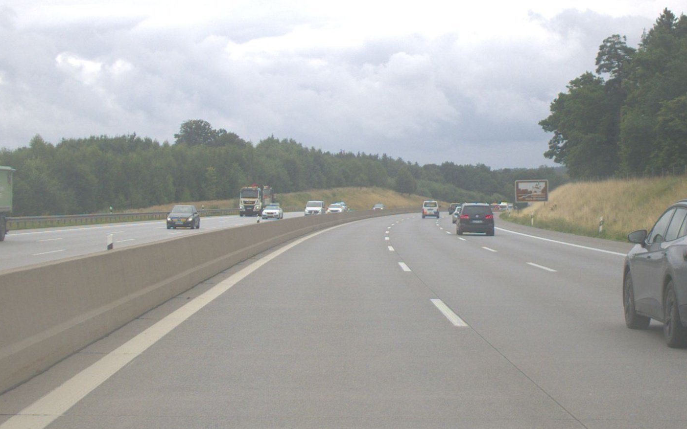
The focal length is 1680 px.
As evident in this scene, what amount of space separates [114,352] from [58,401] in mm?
4056

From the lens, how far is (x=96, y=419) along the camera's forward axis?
11678 millimetres

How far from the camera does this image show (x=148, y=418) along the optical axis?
11.7 metres

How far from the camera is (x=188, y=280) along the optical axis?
27101 millimetres

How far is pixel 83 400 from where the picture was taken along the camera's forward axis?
1277 centimetres

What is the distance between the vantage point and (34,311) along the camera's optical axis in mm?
14640

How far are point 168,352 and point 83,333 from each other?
86 centimetres

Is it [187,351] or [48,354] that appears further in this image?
[187,351]

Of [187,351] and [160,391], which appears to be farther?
[187,351]

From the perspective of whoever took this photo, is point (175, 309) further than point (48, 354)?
Yes

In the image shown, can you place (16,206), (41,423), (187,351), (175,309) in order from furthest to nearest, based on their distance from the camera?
1. (16,206)
2. (175,309)
3. (187,351)
4. (41,423)

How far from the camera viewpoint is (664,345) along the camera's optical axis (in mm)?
18442

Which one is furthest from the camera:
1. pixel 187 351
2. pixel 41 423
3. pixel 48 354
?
pixel 187 351

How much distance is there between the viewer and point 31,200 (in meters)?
76.1

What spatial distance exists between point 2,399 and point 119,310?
6.70 metres

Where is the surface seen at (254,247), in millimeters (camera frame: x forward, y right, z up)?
(43623, -2310, -861)

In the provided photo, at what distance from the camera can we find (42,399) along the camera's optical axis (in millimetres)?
12842

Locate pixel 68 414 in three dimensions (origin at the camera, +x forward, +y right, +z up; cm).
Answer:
(1195, -196, -142)

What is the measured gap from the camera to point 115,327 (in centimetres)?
1870

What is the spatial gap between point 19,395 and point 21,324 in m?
1.12

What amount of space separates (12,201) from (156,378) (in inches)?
2329

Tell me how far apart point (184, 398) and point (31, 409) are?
1.28m

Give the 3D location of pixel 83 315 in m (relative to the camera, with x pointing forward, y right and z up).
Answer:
(17.09, -2.65, -1.03)
